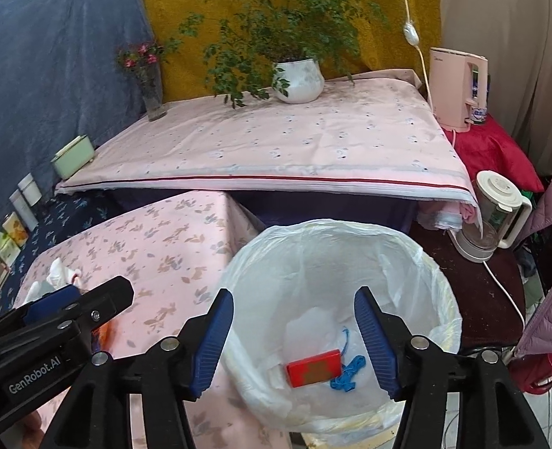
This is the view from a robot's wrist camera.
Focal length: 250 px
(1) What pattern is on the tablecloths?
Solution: The pale pink tablecloths have a scattered print of small, muted motifs.
(2) From this vantage point, how far off is the flower vase located at (150,90)? (Unit: mm) A rough figure will do. Write numbers in words.
Solution: nine hundred ninety-eight millimetres
(3) Could you check if the kettle located at (492,218) is closer to the camera than 1000 millimetres? Answer yes or no.
Solution: yes
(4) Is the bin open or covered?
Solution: The bin is open at the top, with its contents visible.
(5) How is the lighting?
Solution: Bright enough to see clearly
